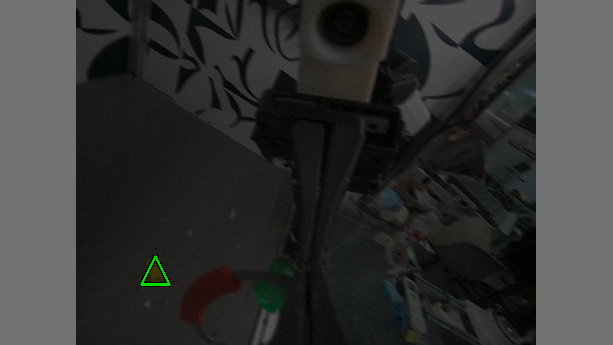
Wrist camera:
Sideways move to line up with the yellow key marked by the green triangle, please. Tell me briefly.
I'd say 28.0 centimeters to the left.

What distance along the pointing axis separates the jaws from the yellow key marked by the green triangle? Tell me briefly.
18.9 centimeters ahead.

